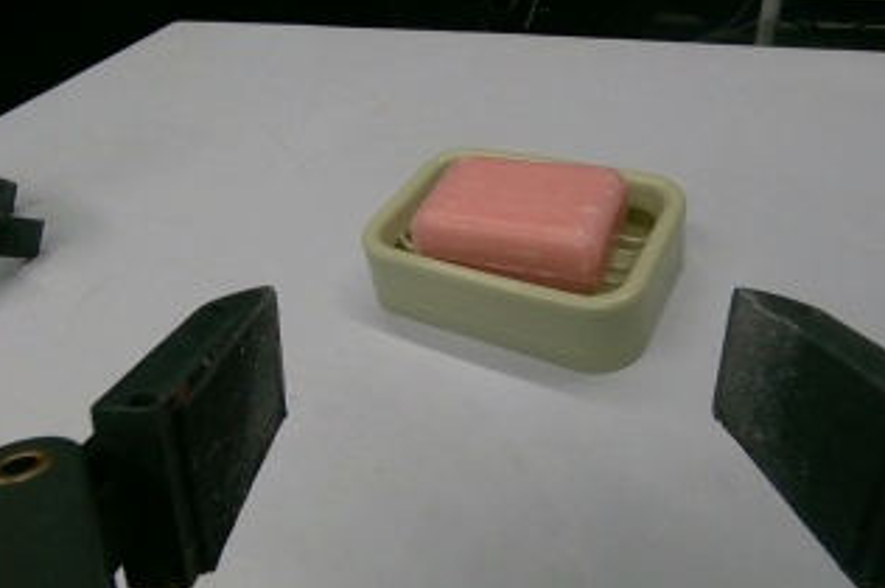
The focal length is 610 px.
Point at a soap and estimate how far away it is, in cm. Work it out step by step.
Location: (522, 219)
Edge pixels: (429, 191), (614, 236)
Span in the image = sqrt((614 - 429)^2 + (236 - 191)^2) = 190 px
Actual span: about 7.6 cm
Distance = focal length * actual span / span in the image = 610 * 7.6 / 190 = 24.4 cm
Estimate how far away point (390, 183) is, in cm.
34.4
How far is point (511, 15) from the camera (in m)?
1.582
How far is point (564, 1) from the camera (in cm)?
156.6
